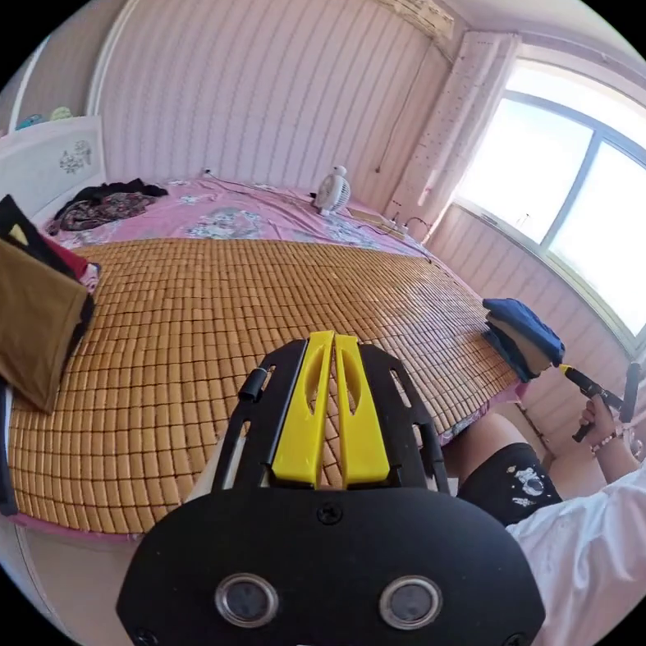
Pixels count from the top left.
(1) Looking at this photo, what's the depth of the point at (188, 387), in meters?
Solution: 0.350 m
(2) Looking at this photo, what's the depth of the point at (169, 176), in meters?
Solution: 1.313 m
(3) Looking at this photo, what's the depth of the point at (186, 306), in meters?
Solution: 0.482 m
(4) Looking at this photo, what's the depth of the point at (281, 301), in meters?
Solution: 0.598 m
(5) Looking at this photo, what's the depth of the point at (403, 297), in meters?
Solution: 0.806 m
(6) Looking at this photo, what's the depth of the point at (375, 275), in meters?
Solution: 0.875 m
